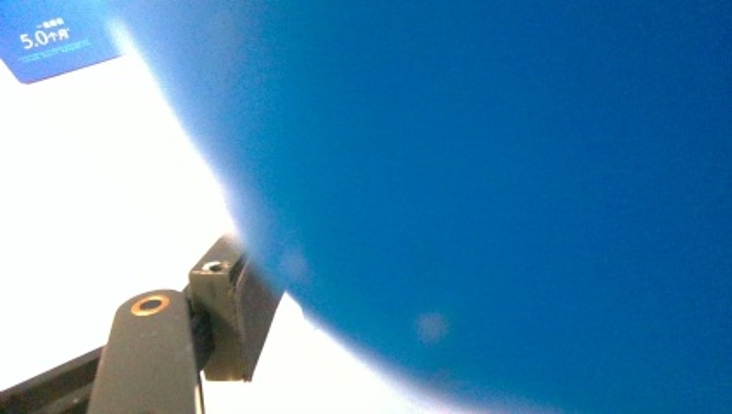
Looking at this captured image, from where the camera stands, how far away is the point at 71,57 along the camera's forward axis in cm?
31.3

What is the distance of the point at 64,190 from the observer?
219mm

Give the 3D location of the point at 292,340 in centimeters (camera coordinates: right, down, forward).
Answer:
(-2.9, 5.3, 14.7)

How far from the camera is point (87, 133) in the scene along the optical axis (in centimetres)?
25.5

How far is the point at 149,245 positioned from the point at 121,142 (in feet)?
0.331

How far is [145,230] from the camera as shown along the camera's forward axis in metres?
0.196

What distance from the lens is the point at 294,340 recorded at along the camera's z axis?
147 mm

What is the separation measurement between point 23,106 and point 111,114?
74 millimetres

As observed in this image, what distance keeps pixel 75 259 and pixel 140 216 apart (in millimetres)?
35

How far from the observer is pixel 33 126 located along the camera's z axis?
0.263 m

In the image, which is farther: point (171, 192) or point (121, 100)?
point (121, 100)

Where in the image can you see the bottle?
(482, 188)

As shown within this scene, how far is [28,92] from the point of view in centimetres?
29.4

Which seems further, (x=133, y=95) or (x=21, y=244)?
(x=133, y=95)

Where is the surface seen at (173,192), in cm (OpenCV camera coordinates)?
(-11.0, -0.8, 21.4)

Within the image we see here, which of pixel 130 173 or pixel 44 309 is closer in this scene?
pixel 44 309

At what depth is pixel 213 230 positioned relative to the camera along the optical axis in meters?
0.195

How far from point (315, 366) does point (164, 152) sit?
6.90 inches
